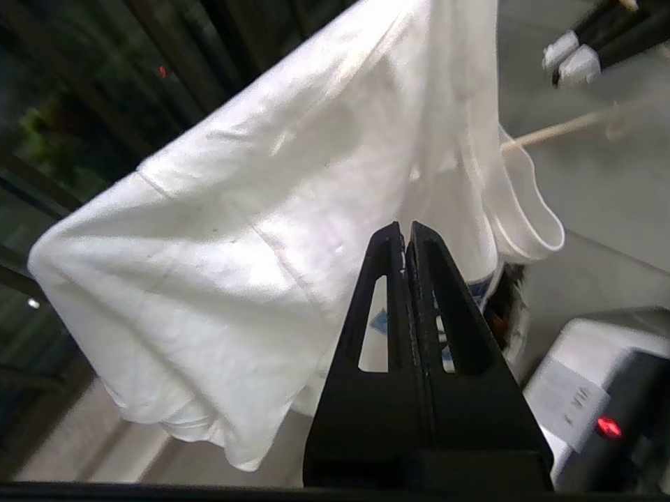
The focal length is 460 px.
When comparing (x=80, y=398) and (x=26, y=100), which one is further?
(x=80, y=398)

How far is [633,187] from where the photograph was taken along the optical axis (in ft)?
3.434

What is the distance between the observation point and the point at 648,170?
1.055 m

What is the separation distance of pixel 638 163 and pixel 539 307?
46.1 centimetres

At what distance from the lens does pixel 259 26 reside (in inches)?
32.48

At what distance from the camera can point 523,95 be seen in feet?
3.989

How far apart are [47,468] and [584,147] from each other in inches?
51.54

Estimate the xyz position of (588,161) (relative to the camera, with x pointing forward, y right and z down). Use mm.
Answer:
(1099, 638, -226)

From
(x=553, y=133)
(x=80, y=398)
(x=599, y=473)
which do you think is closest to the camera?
(x=599, y=473)

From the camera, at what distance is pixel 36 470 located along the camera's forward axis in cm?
76.6

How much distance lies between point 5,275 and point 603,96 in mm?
1363

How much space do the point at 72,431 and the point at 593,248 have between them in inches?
43.62

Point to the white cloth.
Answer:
(232, 230)

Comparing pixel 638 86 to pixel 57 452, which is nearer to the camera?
pixel 57 452

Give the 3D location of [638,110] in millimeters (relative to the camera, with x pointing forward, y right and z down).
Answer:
(1127, 789, -367)

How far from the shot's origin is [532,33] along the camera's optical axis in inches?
51.24

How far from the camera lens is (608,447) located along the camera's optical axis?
61.8cm

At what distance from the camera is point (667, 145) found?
1.069 metres
